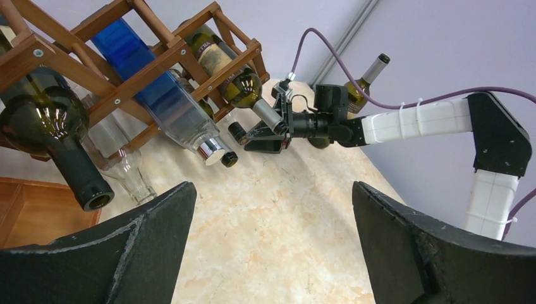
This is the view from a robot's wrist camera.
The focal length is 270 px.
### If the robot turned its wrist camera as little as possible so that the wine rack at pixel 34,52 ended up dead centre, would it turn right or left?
Left.

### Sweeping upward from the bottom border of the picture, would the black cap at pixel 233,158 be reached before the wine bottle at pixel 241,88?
Yes.

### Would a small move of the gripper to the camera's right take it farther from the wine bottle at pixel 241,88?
Yes.

